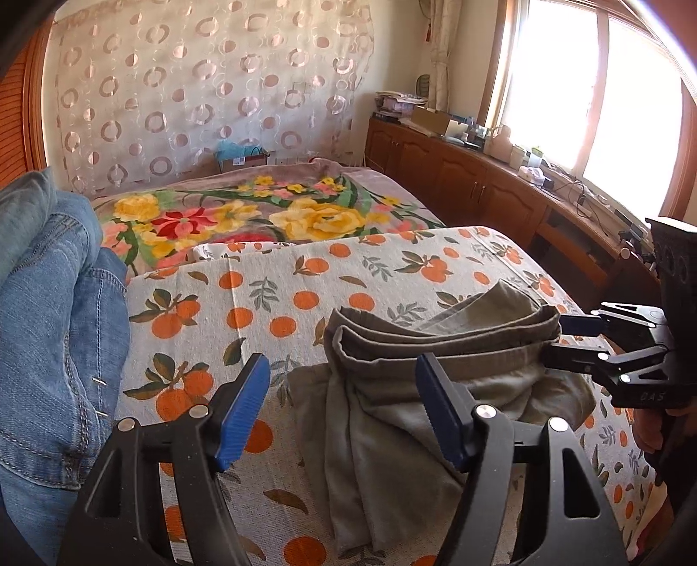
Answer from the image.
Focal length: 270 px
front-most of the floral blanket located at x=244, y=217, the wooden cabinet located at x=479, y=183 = The floral blanket
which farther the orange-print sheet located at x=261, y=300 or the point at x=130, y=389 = The orange-print sheet located at x=261, y=300
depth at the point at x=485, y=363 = 13.4 cm
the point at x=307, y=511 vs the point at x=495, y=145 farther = The point at x=495, y=145
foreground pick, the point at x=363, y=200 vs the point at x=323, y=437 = The point at x=323, y=437
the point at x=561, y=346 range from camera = 13.4 cm
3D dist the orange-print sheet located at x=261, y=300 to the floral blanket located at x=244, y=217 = 68.2 cm
